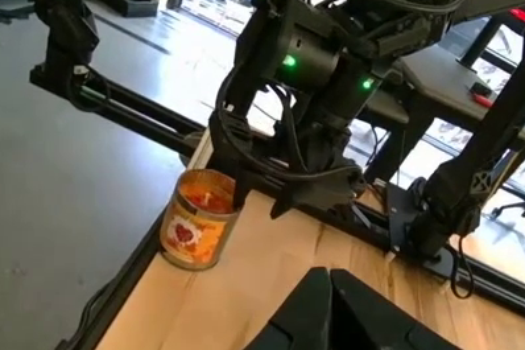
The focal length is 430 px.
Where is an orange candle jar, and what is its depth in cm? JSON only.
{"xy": [198, 219], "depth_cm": 44.0}
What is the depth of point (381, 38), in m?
0.349
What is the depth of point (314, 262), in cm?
58.8
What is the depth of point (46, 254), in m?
1.368
